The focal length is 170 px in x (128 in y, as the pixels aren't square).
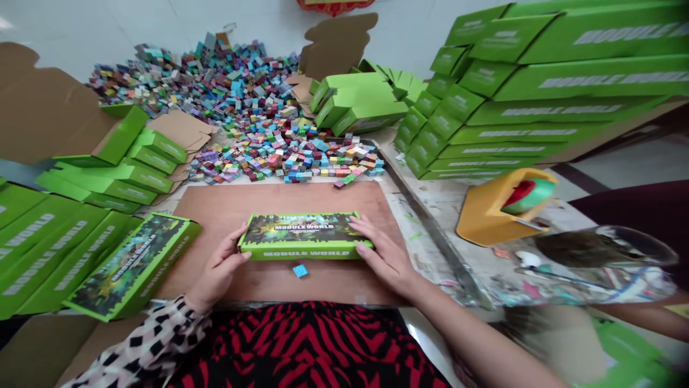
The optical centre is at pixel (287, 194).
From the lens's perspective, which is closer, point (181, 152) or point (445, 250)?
point (445, 250)

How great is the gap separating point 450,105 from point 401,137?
0.620 ft

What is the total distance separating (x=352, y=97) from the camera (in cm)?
45.5

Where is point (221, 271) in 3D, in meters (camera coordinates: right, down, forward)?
(-0.092, 0.143, 0.235)

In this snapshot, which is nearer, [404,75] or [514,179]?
[514,179]

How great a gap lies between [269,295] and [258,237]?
0.456 ft

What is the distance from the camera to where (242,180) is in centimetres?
49.8

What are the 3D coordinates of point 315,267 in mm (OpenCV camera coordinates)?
(53, 180, 312)

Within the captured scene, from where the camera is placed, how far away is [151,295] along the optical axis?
0.31 metres

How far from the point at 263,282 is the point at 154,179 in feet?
1.35

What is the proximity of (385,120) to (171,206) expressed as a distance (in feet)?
2.33

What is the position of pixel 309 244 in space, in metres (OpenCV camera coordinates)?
(0.035, 0.106, 0.270)

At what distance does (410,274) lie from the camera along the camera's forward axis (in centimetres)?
22.9

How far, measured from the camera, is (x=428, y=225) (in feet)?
1.12

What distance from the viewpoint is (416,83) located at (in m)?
0.58

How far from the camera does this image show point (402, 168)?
474 millimetres

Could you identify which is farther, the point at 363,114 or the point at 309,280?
the point at 363,114

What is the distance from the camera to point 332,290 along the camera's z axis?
0.29 metres

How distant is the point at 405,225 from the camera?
0.37 meters

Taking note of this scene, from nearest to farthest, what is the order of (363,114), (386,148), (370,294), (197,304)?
(197,304) → (370,294) → (363,114) → (386,148)

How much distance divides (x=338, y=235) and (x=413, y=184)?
304mm

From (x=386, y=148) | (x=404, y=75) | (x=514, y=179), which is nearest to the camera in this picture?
(x=514, y=179)

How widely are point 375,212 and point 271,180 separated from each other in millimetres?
281
